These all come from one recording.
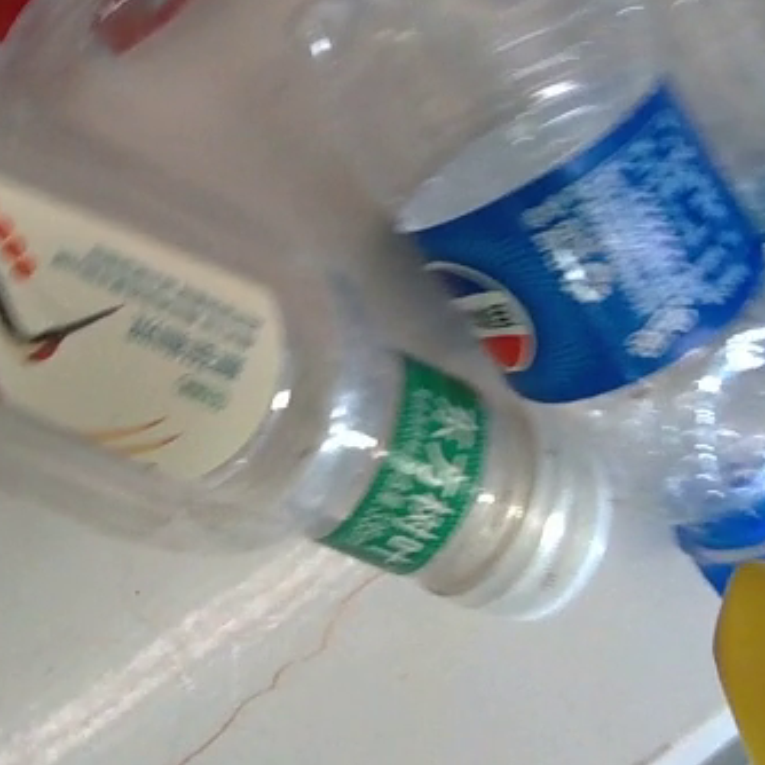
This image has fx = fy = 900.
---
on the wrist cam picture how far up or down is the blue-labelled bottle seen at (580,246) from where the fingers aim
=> Up 11 mm.
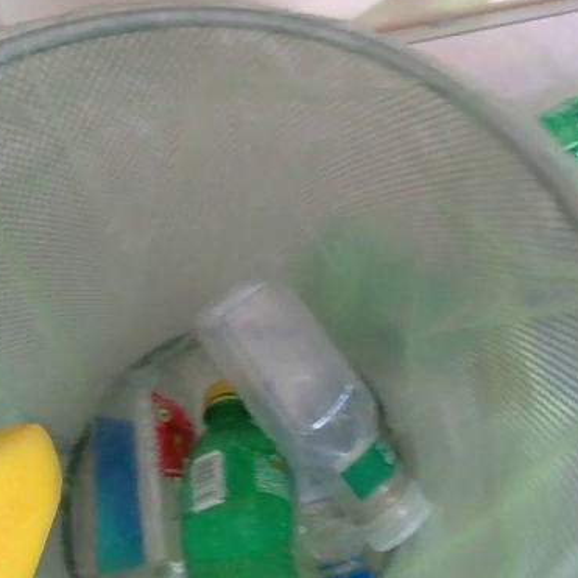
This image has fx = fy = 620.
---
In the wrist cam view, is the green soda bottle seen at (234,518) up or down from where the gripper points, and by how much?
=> Down 205 mm.
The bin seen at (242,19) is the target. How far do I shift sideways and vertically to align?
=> Left 43 mm; up 44 mm.
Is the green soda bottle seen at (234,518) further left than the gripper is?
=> Yes.
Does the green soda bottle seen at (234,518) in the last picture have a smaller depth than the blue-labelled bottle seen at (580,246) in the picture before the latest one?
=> No.
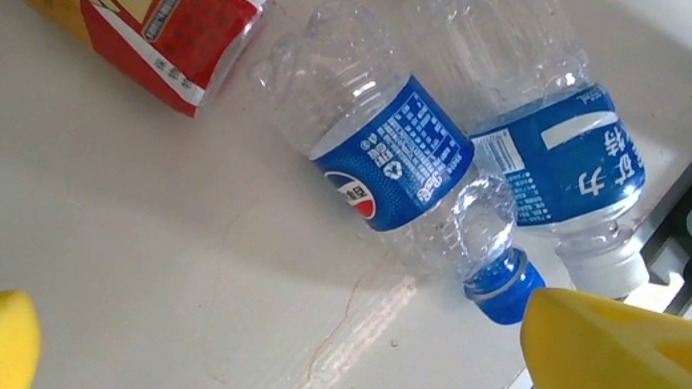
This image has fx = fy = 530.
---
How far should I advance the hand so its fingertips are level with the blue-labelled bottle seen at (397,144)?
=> 107 mm.
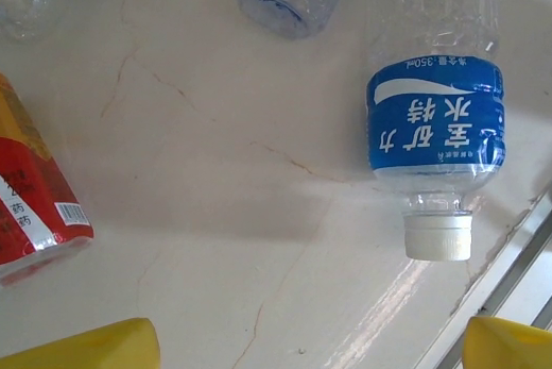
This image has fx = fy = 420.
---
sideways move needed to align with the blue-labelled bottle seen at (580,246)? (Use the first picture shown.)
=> Right 52 mm.
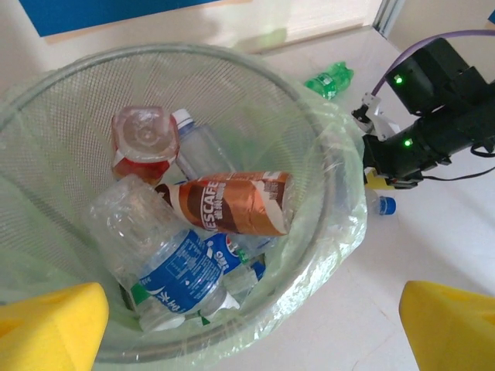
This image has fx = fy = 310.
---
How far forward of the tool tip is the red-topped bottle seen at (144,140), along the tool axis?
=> 197 mm.
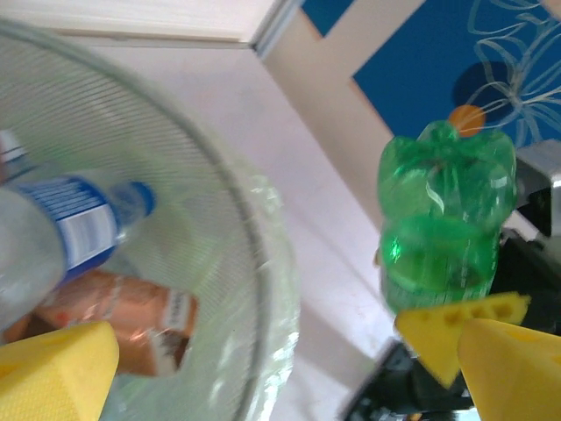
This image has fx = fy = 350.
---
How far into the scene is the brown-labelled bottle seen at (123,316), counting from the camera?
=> 198 mm.
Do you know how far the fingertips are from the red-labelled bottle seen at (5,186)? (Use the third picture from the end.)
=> 145 mm.
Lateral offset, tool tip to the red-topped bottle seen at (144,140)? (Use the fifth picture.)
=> Left 97 mm.
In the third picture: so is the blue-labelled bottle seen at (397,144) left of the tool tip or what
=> No.
